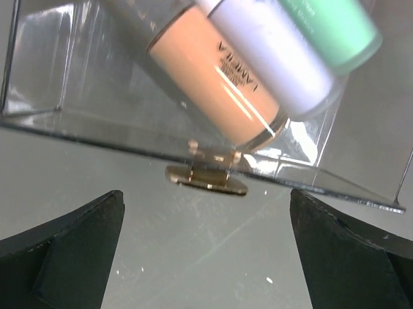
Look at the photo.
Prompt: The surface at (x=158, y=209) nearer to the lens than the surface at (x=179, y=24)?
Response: no

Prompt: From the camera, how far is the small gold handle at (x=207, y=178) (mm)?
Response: 127

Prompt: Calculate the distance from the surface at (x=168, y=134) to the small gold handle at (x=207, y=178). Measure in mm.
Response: 118

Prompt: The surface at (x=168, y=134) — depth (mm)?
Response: 236

